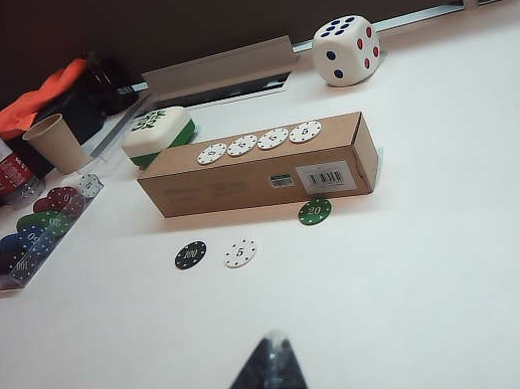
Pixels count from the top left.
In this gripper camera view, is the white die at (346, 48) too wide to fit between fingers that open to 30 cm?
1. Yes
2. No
2
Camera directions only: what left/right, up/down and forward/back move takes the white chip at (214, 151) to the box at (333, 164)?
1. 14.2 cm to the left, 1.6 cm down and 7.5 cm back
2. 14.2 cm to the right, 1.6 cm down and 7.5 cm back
2
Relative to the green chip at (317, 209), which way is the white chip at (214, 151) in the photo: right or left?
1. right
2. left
2
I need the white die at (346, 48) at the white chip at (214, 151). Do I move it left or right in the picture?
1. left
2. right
1
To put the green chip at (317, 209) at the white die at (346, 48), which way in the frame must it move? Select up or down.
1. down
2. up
2
